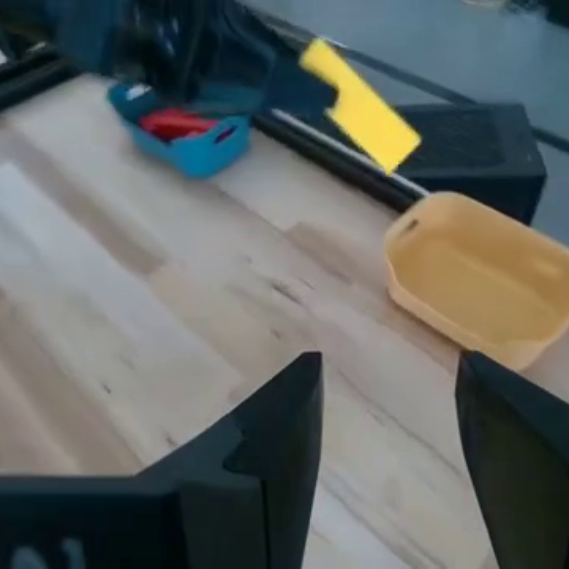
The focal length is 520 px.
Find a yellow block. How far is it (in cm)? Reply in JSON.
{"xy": [361, 113], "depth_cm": 28.5}
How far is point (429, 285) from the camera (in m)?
0.459
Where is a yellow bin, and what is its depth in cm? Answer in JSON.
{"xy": [487, 278], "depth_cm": 45.9}
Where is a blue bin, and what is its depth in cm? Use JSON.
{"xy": [199, 155], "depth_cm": 54.1}
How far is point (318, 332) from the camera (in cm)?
43.5
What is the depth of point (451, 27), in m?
2.701
